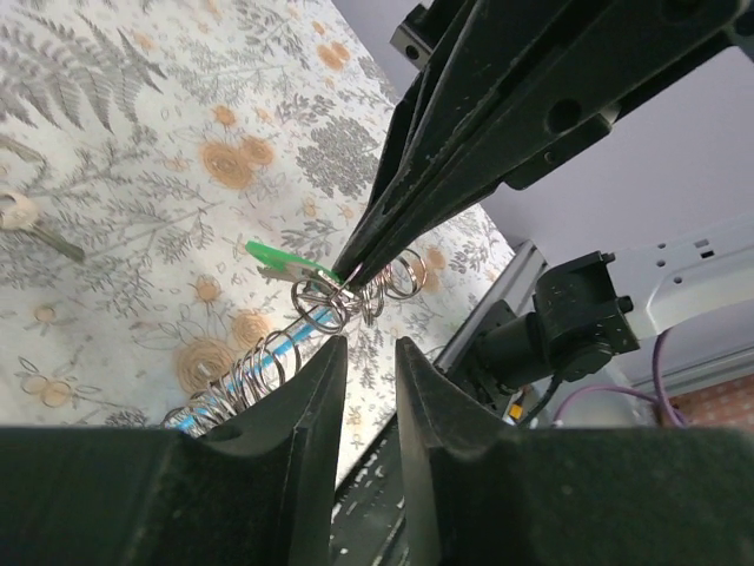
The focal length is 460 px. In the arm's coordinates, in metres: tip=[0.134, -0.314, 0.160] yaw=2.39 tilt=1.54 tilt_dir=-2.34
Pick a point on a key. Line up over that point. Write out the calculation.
Key: pixel (19, 215)
Where the gripper would land: (181, 458)
Offset right in the picture ≈ -0.118 m
Offset up in the picture ≈ 0.102 m
Picture right, in the arm's axes = (cos(yaw), sin(yaw)) = (cos(2.39), sin(2.39)) = (-0.731, 0.683)
Picture up, in the arm's axes = (-sin(yaw), cos(yaw)) = (-0.683, -0.731)
Move = offset right * picture right + offset up * picture up = -0.118 * (-0.731, 0.683) + 0.102 * (-0.683, -0.731) = (0.017, -0.155) m
Target = tip + move = (0.134, -0.314) + (0.017, -0.155) = (0.151, -0.469) m
Length of the move = sqrt(0.017^2 + (-0.155)^2) = 0.156 m
Lined up before the move (within 0.02 m)? 0.156 >= 0.02, so no
